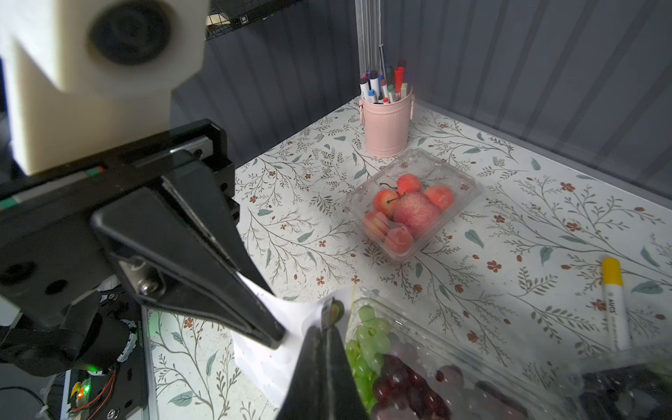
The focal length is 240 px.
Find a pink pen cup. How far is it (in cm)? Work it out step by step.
Position in the image: (386, 120)
Opposite edges: (364, 128), (409, 124)
Apparent span = √((409 − 364)² + (128 − 124)²) = 45 px
Physical span ≈ 8.7 cm
Distance from the camera = focal length × physical span / apparent span = 240 × 8.7 / 45 = 46.4 cm
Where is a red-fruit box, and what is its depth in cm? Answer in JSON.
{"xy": [404, 203], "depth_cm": 35.1}
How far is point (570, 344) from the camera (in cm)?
26.6
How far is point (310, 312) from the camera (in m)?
0.092
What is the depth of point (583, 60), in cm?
36.0
